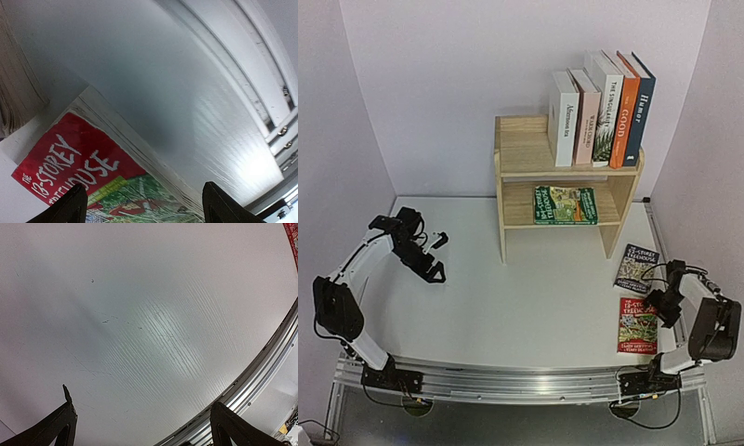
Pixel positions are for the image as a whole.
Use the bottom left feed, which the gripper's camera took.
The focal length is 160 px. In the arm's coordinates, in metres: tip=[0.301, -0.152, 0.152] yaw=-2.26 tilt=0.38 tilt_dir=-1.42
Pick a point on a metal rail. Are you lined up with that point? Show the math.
Metal rail: pixel (261, 367)
Where the gripper would land: (119, 351)
Offset right in the image ≈ 0.336 m
Offset up in the image ≈ -0.073 m
Image right, in the arm's axes = (cos(yaw), sin(yaw)) = (cos(-2.26), sin(-2.26)) = (-0.636, -0.772)
Image up, in the arm's axes = (-sin(yaw), cos(yaw)) = (0.772, -0.636)
Move = offset right · image right + offset up · image up = 0.336 · (-0.636, -0.772) + (-0.073) · (0.772, -0.636) = (-0.270, -0.213) m
New position = tip + move = (0.301, -0.152) + (-0.270, -0.213) = (0.031, -0.365) m
Distance to move = √((-0.270)² + (-0.213)²) = 0.344 m
Lined up (within 0.02 m)? 0.344 ≥ 0.02, so no
